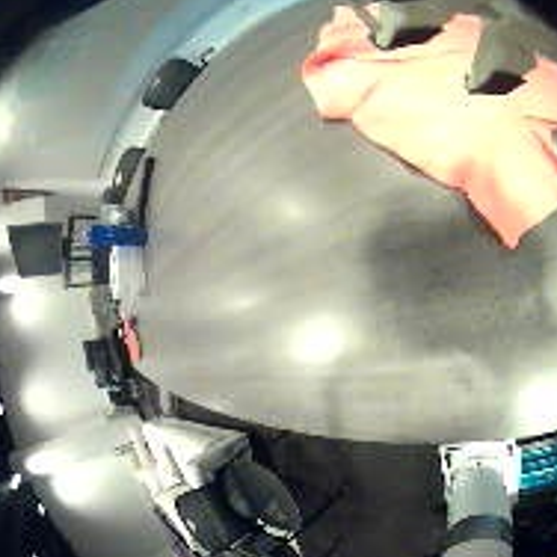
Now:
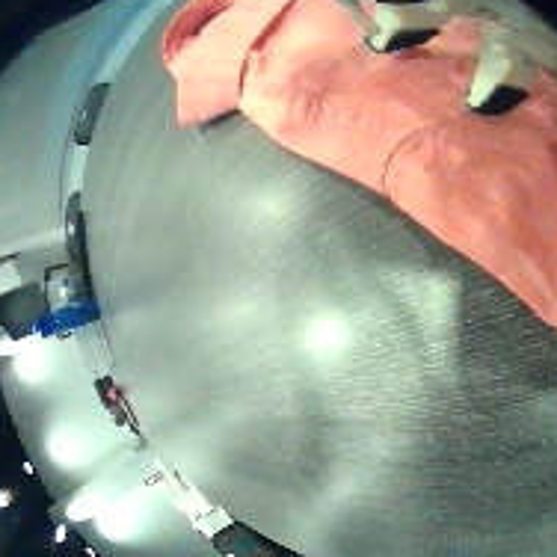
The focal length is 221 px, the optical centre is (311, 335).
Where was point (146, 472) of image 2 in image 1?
[117, 440]
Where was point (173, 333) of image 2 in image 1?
[271, 218]
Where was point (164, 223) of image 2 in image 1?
[290, 159]
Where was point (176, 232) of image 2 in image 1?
[299, 164]
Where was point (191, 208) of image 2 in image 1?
[315, 154]
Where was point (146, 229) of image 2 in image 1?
[269, 162]
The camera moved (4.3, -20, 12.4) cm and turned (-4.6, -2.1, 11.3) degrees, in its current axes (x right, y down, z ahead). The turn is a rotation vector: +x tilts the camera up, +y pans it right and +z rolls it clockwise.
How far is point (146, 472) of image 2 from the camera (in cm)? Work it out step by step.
Same point in image 1: (117, 440)
Lens distortion: too large to triangulate
Estimated depth ≈ 324.7 cm
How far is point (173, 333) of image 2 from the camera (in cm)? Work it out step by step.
Same point in image 1: (271, 218)
Lens distortion: too large to triangulate
Estimated depth ≈ 19.7 cm
